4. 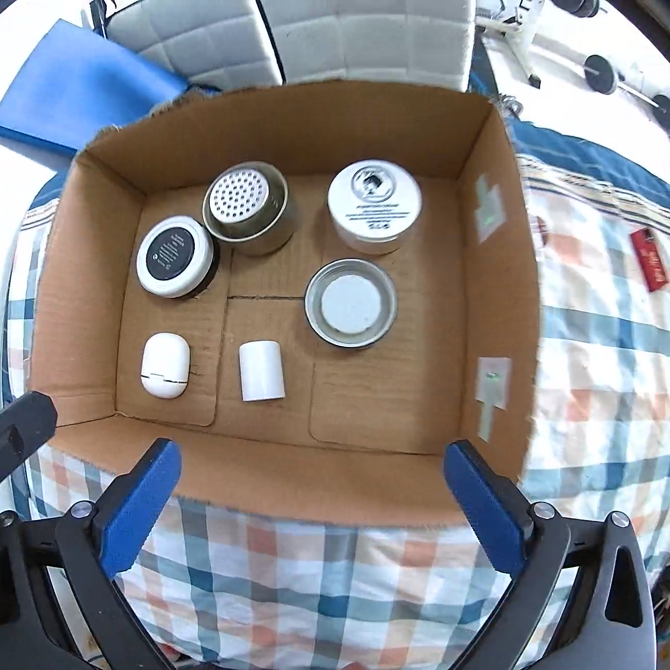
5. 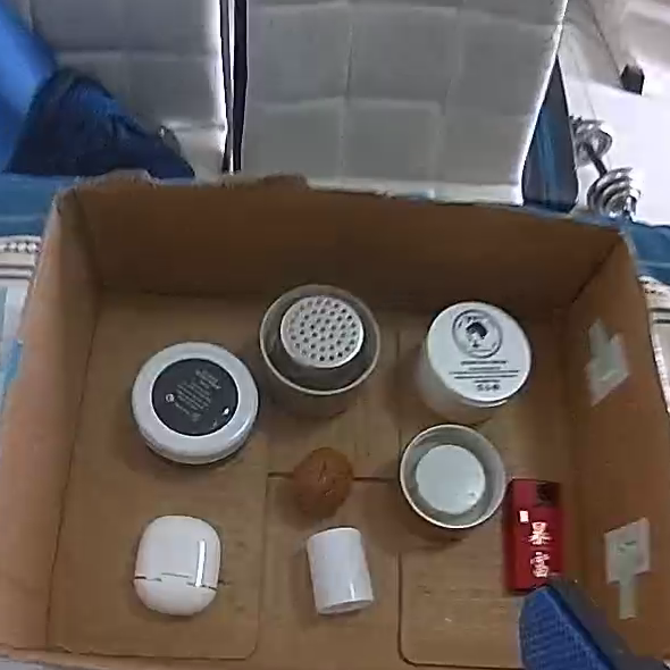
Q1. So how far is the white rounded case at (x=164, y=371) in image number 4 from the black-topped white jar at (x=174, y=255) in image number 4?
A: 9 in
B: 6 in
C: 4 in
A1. C: 4 in

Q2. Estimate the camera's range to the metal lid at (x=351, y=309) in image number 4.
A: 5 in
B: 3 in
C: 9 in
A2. C: 9 in

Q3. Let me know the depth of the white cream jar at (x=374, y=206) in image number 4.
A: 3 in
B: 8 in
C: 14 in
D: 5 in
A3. B: 8 in

